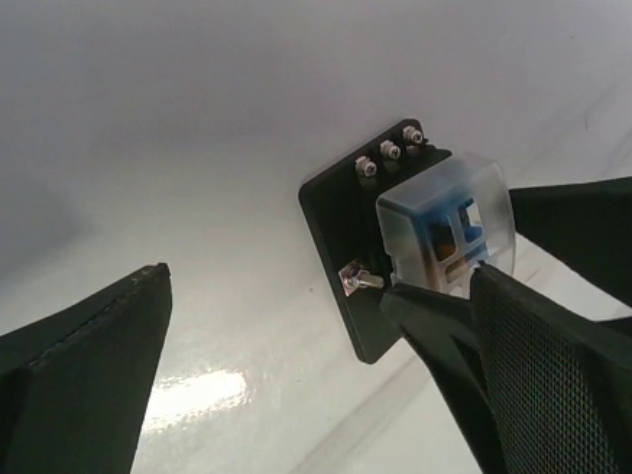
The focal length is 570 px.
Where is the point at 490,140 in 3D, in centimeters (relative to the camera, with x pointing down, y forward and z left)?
(-4.9, 28.4, -8.9)

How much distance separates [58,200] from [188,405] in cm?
8.1

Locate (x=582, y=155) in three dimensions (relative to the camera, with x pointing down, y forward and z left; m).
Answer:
(-0.052, 0.352, -0.168)

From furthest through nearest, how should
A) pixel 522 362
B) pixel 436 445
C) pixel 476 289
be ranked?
pixel 436 445
pixel 476 289
pixel 522 362

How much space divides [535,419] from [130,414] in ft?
0.273

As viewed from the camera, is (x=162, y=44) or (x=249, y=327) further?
(x=249, y=327)

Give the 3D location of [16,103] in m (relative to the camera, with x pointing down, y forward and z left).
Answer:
(-0.035, 0.146, 0.079)

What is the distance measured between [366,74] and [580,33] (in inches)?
7.38

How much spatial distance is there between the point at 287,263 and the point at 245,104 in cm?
6.0

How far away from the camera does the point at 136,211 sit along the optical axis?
171 mm

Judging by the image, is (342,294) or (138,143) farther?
(342,294)

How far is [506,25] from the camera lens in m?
0.280

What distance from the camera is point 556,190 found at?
21.6 cm

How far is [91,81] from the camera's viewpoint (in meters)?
0.157

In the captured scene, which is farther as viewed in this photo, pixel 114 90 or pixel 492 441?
pixel 492 441

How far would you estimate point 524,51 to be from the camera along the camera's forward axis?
0.966 ft

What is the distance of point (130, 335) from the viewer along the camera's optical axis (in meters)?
0.124

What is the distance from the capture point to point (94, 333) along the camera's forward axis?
0.105 meters

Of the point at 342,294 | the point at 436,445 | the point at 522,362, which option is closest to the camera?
the point at 522,362

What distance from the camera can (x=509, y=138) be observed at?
29.6 centimetres

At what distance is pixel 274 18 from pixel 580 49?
0.230 m

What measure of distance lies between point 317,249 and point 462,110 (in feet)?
0.346

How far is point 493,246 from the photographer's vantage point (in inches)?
9.16
